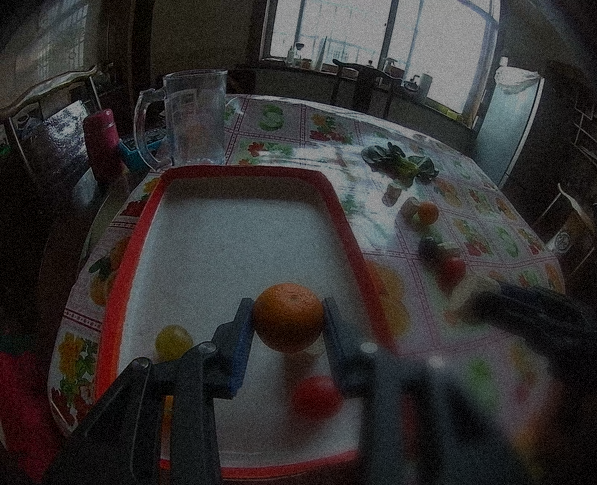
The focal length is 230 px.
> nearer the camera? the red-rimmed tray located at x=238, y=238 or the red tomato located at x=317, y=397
the red tomato
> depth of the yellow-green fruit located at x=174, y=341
5.1 in
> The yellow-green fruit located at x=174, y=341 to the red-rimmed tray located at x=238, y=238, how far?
4.9 in
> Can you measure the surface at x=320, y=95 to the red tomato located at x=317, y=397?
64.3 in
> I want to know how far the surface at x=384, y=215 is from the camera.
11.7 in
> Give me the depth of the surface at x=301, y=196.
11.4 in
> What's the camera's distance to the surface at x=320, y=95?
51.4 in
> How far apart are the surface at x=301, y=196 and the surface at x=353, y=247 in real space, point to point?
4.3 in
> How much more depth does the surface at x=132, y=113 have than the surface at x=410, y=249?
34.0 in
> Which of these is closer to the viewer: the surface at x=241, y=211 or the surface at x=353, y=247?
the surface at x=353, y=247
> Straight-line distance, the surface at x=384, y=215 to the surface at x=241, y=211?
7.6 in
